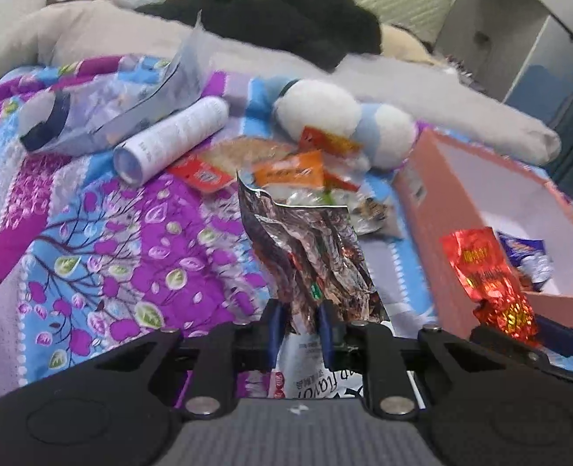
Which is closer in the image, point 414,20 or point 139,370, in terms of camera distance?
point 139,370

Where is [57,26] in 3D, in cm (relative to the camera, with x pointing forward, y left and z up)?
(47.6, 50.4, 44.3)

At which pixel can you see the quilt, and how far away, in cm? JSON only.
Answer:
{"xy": [81, 236], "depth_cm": 29.2}

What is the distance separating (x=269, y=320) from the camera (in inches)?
4.35

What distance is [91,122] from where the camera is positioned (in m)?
0.39

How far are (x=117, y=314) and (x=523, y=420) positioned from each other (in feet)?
0.98

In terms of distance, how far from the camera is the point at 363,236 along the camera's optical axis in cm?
41.9

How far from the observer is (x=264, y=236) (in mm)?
161

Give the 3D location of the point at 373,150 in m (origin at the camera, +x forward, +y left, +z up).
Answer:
(0.497, -0.136, 0.130)

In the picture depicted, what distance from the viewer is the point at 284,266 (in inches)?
6.10

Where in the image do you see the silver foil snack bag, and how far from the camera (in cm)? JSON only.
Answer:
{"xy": [317, 258], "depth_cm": 16.1}

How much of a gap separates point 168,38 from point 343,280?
2.142ft

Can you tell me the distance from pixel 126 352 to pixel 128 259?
239 mm

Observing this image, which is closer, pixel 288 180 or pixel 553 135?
pixel 288 180

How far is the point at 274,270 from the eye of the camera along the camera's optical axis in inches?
6.26

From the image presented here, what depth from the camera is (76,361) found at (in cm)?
21.6

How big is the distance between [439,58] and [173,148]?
1489mm

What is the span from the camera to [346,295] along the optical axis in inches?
6.11

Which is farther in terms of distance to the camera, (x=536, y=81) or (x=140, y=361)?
(x=536, y=81)
